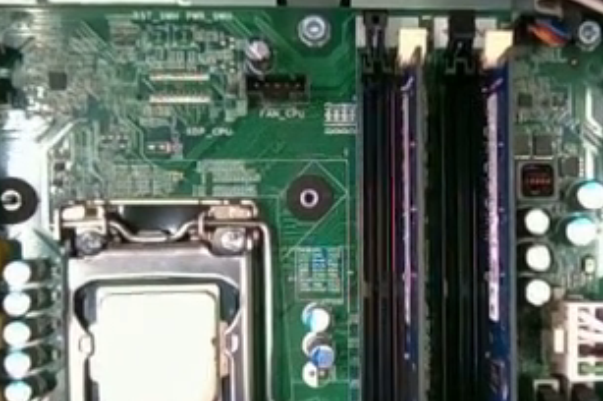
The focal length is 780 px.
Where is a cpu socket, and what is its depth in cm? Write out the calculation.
Position in the image: (165, 287)
Opposite edges: (68, 344), (257, 339)
Size in pixels = sqrt((257 - 68)^2 + (344 - 339)^2) = 189 px
Physical size: about 4.6 cm
Depth = focal length * physical size / size in pixels = 780 * 4.6 / 189 = 19.0 cm
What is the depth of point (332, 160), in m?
0.20
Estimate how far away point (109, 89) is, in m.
0.20
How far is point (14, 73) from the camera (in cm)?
19.6
